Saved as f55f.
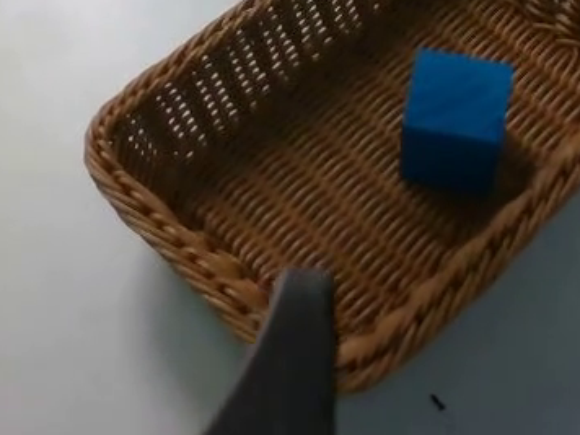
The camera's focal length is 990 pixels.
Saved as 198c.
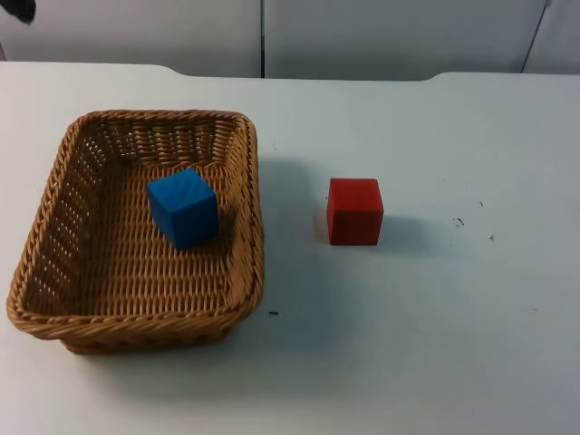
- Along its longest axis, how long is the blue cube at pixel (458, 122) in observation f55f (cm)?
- I'd say 7.4 centimetres.
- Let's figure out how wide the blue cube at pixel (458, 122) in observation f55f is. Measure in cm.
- Roughly 5.0 centimetres.
